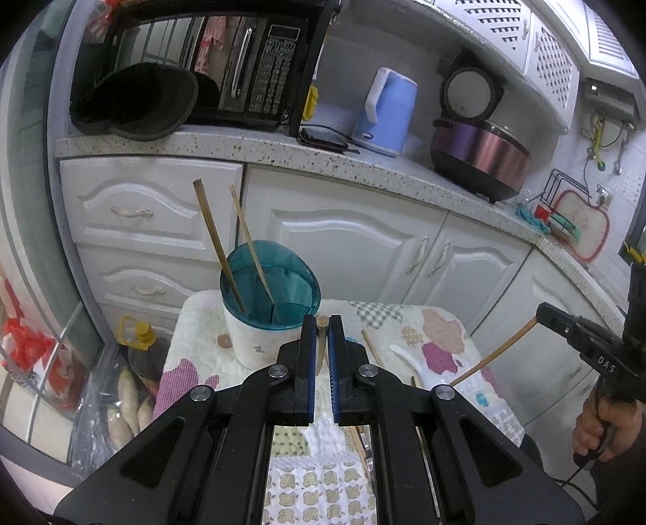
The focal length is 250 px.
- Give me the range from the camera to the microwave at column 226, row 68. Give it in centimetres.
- 35.1 cm
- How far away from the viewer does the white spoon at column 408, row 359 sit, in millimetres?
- 394 mm
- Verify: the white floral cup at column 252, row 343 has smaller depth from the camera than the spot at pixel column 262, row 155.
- yes
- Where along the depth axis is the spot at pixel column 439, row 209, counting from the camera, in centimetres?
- 49.4 cm
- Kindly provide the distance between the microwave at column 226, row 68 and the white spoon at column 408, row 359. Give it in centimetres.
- 64.6 cm
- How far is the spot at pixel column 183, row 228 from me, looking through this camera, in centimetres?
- 42.8 cm
